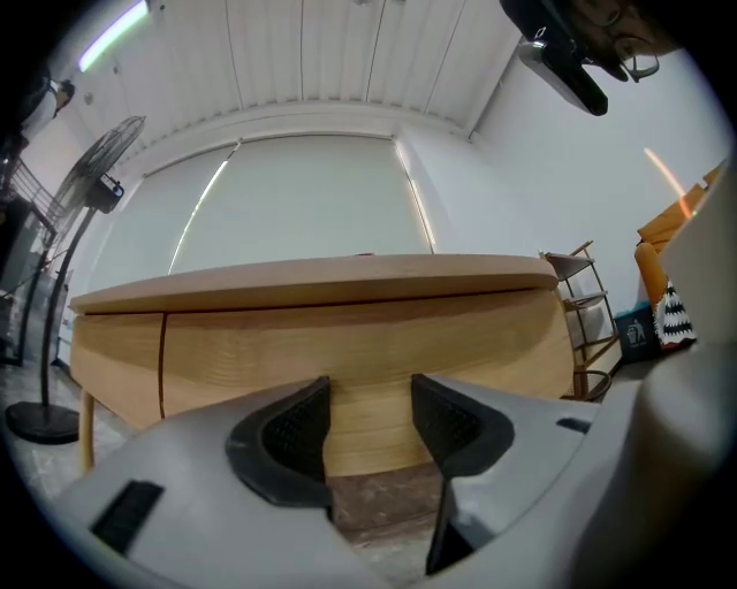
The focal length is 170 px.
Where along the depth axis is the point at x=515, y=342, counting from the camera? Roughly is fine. 114 mm
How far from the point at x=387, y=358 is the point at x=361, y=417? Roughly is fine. 50 mm
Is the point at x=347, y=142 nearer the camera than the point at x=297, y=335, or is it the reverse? the point at x=297, y=335
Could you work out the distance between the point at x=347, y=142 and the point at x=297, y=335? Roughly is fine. 2124 mm
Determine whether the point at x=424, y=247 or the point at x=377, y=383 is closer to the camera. the point at x=377, y=383
